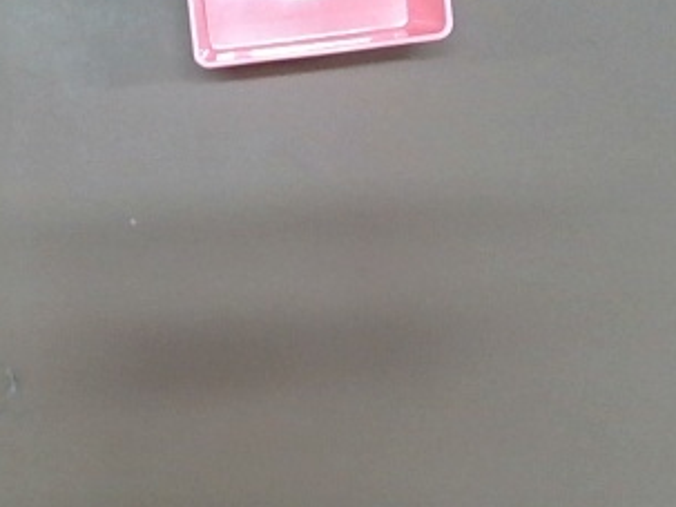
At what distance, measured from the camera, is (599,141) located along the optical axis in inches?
23.01

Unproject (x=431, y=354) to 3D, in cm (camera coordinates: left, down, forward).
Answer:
(-6.0, 6.7, 59.8)

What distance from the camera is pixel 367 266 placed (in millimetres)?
581

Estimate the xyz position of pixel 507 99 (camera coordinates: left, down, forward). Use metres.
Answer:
(-0.106, -0.099, 0.571)

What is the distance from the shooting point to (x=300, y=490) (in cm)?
60.6

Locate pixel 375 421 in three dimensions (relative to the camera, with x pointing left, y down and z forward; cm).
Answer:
(-2.4, 11.3, 60.3)

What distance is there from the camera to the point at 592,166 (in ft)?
1.927

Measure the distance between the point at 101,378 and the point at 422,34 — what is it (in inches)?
11.92

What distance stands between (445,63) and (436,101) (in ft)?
0.080

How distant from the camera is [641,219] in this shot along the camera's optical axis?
59.9 centimetres

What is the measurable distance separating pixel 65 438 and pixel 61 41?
10.53 inches

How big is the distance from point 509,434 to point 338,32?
295mm

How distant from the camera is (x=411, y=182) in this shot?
0.573m

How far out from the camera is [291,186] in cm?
56.3

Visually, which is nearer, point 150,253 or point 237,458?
point 150,253

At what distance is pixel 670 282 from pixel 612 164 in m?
0.090

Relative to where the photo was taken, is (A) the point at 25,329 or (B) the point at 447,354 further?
(B) the point at 447,354

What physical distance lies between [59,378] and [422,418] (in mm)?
249

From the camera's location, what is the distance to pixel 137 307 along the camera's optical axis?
0.565m

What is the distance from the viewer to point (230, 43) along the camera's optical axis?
1.765ft
